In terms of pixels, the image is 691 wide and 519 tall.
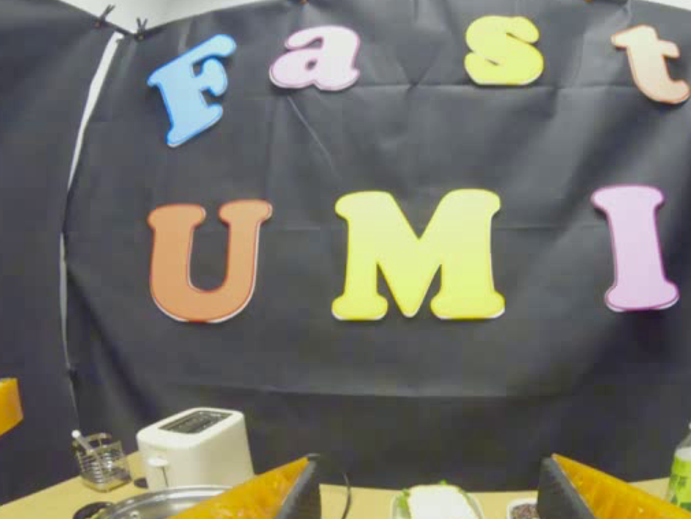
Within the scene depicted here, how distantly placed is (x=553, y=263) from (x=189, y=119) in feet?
3.234

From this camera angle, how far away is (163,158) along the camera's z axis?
3.437 feet

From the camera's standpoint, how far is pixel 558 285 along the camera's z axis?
2.657ft

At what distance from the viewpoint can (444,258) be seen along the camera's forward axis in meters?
0.888

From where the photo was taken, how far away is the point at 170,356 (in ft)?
3.061

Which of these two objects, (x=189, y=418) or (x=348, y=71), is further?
(x=348, y=71)

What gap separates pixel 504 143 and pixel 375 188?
1.041 feet

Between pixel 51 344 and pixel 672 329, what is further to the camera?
pixel 51 344

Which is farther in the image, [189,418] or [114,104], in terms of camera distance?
[114,104]

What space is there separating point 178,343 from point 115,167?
1.831 ft

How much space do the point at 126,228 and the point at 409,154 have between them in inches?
28.22

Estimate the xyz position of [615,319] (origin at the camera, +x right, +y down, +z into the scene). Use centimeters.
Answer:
(54.3, 13.2, 76.0)

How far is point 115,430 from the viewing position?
87.3 cm

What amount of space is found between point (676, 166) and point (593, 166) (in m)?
0.215

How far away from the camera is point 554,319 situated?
79.6cm

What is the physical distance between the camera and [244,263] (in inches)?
38.16

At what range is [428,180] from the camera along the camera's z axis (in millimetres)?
941

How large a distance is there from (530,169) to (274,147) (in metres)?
0.595

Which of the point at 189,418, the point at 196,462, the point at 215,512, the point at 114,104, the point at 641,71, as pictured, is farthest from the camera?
the point at 114,104

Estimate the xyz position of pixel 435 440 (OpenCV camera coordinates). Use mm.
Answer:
(172, 412, 799)

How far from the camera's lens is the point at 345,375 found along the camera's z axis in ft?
2.845

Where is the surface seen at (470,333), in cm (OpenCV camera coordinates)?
(24.6, 16.6, 83.4)

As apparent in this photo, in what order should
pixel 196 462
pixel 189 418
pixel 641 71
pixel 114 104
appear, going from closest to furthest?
pixel 196 462 < pixel 189 418 < pixel 641 71 < pixel 114 104
